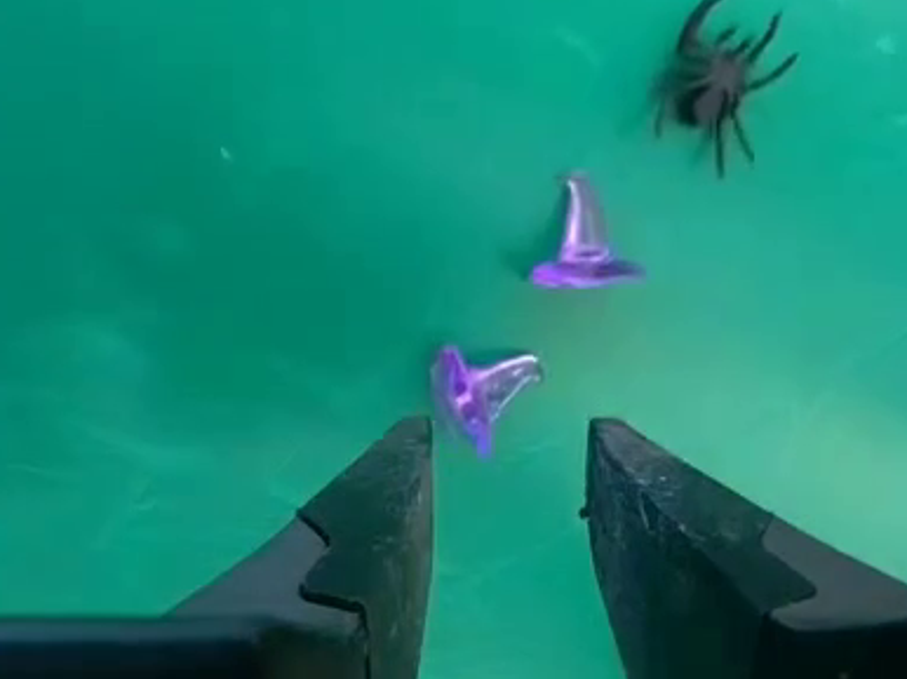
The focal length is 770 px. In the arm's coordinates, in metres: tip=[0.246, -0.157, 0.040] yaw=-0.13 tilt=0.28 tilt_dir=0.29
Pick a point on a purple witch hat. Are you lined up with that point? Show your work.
Purple witch hat: pixel (471, 391)
Where the gripper would land: (447, 367)
Offset right in the image: about 0.005 m
Offset up in the image: about -0.005 m
Image right, in the arm's axes = (cos(yaw), sin(yaw)) = (cos(-0.13), sin(-0.13)) = (0.992, -0.130)
Image up, in the arm's axes = (-sin(yaw), cos(yaw)) = (0.130, 0.992)
Move = offset right * image right + offset up * image up = 0.005 * (0.992, -0.130) + (-0.005) * (0.130, 0.992) = (0.004, -0.006) m
Target = tip + move = (0.246, -0.157) + (0.004, -0.006) = (0.250, -0.163) m
Distance to move = sqrt(0.004^2 + (-0.006)^2) = 0.007 m
Lined up (within 0.02 m)? 0.007 < 0.02, so yes
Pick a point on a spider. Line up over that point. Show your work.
Spider: pixel (706, 85)
Where the gripper would land: (447, 367)
Offset right in the image: about 0.054 m
Offset up in the image: about 0.056 m
Image right, in the arm's axes = (cos(yaw), sin(yaw)) = (cos(-0.13), sin(-0.13)) = (0.992, -0.130)
Image up, in the arm's axes = (-sin(yaw), cos(yaw)) = (0.130, 0.992)
Move = offset right * image right + offset up * image up = 0.054 * (0.992, -0.130) + 0.056 * (0.130, 0.992) = (0.061, 0.049) m
Target = tip + move = (0.246, -0.157) + (0.061, 0.049) = (0.307, -0.108) m
Distance to move = sqrt(0.061^2 + 0.049^2) = 0.078 m
Lined up to begin with (within 0.02 m)? 0.078 >= 0.02, so no
